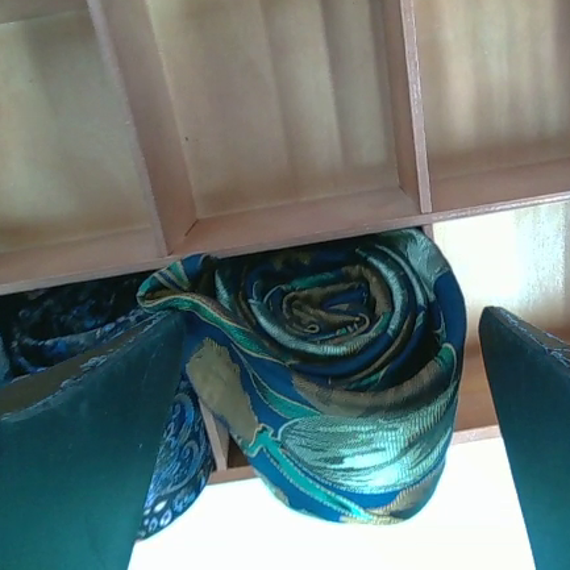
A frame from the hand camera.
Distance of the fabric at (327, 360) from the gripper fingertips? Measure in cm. My estimate: 1.2 centimeters.
